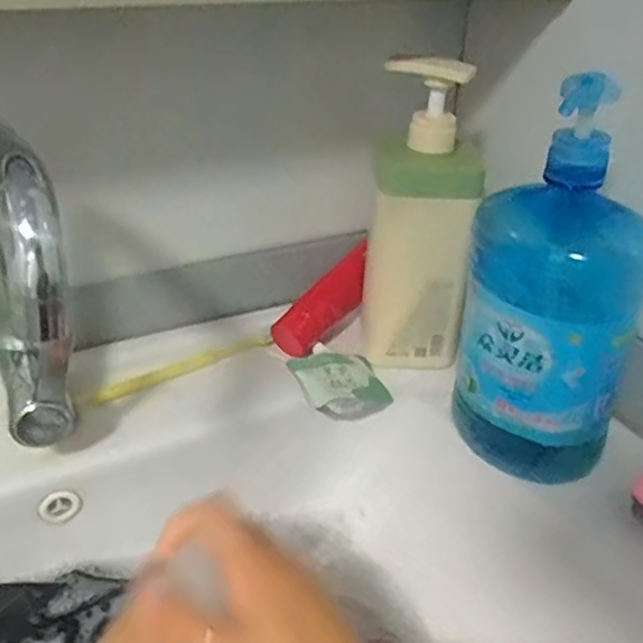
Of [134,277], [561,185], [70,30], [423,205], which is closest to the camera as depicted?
[561,185]

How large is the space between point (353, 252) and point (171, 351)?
17.8 cm

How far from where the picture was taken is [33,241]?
0.928ft

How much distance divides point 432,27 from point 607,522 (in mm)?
402

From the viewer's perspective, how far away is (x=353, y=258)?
60.5 centimetres

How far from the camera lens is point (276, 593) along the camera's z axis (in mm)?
327

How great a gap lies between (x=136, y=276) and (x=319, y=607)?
331 millimetres

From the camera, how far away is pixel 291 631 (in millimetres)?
316

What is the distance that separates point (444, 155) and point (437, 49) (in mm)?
124

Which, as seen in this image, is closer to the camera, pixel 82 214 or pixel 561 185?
pixel 561 185

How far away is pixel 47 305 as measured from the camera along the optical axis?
28.9 cm

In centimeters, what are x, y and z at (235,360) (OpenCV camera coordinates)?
(-7.3, 3.3, 58.6)

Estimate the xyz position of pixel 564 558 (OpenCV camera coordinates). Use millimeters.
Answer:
(157, 154, 447)

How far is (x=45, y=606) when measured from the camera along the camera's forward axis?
1.547 ft

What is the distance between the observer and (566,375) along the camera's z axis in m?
0.426

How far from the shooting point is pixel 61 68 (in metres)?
0.464

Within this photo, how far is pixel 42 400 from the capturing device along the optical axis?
448 millimetres

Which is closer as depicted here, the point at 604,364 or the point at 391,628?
the point at 604,364

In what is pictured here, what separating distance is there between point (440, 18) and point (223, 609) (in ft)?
1.530

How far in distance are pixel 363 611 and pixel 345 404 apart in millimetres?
150

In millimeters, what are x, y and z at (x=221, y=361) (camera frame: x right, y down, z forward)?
(-85, 34, 582)

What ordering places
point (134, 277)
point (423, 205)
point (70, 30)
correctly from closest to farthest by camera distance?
point (70, 30) → point (423, 205) → point (134, 277)

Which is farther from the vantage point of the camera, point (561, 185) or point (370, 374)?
point (370, 374)
